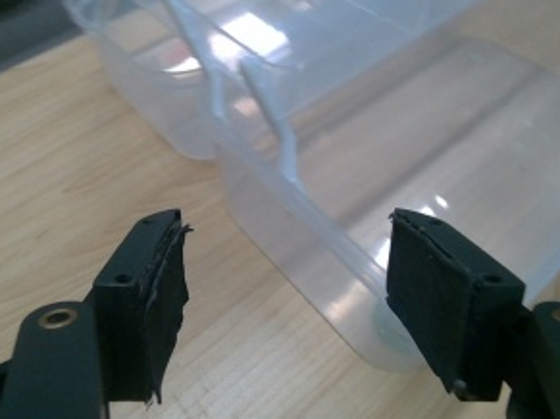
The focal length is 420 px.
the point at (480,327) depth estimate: 7.9 cm
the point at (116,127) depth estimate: 34.8 cm
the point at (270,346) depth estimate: 24.7 cm
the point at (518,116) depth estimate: 35.5 cm
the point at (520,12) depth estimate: 43.9 cm
